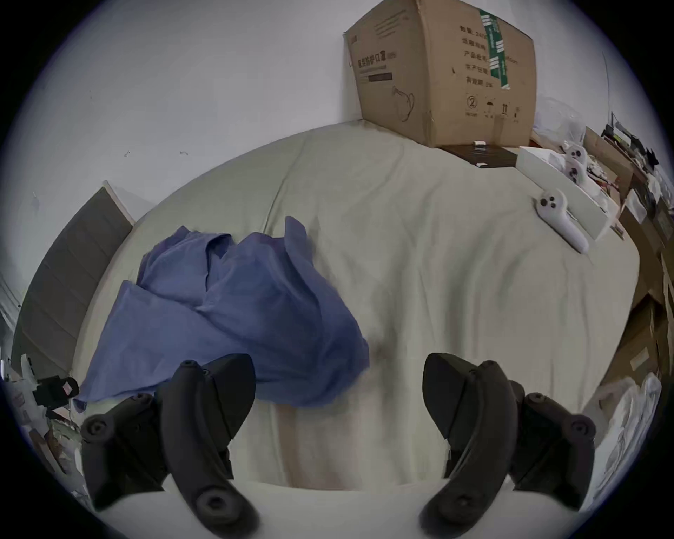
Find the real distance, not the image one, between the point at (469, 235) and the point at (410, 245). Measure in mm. 84 millimetres
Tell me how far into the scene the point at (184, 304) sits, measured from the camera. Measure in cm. 24.2 centimetres
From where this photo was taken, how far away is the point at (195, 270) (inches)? 11.3 inches
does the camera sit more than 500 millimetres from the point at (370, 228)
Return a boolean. False
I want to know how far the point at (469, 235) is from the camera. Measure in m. 0.214 metres
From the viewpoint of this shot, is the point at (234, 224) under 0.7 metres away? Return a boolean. True
